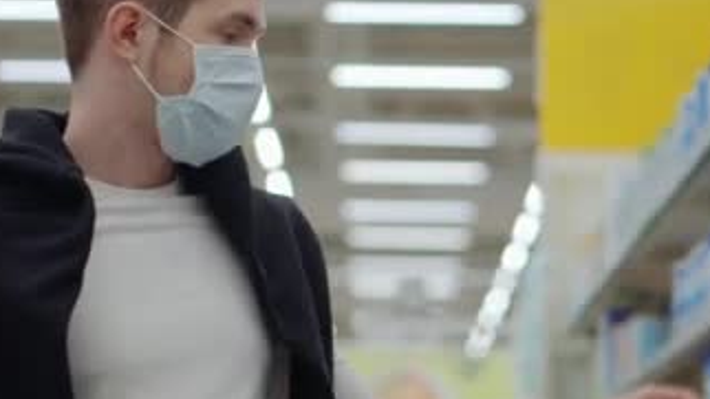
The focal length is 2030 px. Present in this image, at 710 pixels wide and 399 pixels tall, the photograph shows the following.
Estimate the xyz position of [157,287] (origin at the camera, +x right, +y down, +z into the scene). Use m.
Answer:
(-0.18, 0.08, 1.90)

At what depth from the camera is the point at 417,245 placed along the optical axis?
2136 centimetres

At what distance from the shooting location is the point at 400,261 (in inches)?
871

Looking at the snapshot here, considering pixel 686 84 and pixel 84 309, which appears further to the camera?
pixel 686 84

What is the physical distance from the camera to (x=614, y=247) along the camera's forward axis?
5619mm

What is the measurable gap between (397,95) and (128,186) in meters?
15.4

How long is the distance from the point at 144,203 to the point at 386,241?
19.1 m

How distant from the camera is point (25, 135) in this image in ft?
6.29

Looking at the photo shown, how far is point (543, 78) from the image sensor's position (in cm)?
668

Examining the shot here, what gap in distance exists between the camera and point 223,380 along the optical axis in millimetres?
1895

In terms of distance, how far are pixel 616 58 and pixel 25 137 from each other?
4967 mm

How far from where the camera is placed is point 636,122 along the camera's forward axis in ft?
22.1

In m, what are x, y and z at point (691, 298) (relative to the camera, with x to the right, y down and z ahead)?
(0.79, 0.23, 4.77)

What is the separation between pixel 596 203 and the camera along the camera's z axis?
6.72m

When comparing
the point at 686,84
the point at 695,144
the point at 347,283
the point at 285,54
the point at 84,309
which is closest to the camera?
the point at 84,309

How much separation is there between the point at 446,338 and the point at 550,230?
19.6 metres

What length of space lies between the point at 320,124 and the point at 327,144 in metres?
1.46

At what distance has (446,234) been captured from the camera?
20.5m

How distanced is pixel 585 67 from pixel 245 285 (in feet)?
15.9

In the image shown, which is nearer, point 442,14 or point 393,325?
point 442,14

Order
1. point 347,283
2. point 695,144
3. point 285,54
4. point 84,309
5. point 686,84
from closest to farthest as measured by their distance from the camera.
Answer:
point 84,309
point 695,144
point 686,84
point 285,54
point 347,283

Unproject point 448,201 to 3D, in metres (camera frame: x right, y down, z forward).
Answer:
(0.87, 0.02, 18.86)

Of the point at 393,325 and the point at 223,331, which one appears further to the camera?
the point at 393,325
